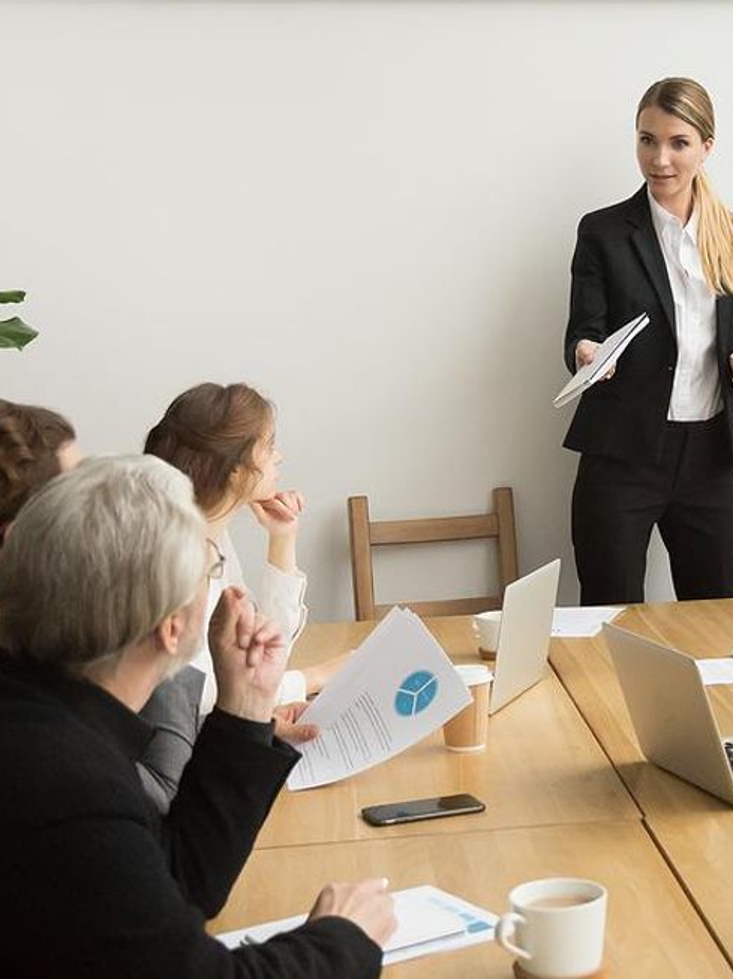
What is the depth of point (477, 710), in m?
2.498
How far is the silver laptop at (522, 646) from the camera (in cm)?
276.4
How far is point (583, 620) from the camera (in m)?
3.367
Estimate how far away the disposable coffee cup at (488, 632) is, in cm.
310.2
